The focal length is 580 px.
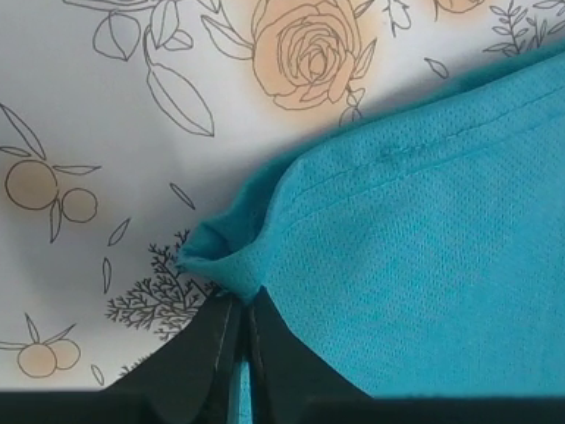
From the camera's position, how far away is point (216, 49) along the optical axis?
0.121 metres

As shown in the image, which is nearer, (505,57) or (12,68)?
(12,68)

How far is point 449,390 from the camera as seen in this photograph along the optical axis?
0.196m

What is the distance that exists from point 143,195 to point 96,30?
37 mm

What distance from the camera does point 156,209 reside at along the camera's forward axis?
0.432 feet

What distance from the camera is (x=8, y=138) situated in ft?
0.371

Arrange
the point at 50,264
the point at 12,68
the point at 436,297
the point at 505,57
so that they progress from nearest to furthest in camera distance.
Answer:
the point at 12,68 → the point at 50,264 → the point at 505,57 → the point at 436,297

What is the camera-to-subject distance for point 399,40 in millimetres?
136

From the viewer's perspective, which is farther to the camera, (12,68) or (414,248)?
(414,248)

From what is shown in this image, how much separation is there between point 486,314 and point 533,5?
0.092 meters

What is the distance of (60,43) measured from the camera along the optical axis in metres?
0.109

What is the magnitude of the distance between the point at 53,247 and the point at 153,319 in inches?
1.28

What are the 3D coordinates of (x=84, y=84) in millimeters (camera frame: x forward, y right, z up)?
(114, -40, 26)

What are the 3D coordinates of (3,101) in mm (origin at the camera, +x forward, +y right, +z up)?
(110, -55, 22)

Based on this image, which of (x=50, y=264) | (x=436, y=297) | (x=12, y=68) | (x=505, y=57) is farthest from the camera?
(x=436, y=297)

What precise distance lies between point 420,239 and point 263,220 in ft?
0.153

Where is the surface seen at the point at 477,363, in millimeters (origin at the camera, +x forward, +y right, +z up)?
(195, 65, -51)

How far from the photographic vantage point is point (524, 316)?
19.3 centimetres

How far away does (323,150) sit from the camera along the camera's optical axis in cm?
13.7

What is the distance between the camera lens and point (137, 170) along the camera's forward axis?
126mm

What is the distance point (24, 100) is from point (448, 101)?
0.316ft

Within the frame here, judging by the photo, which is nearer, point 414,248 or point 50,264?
point 50,264

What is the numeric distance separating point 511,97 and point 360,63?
4.2 cm
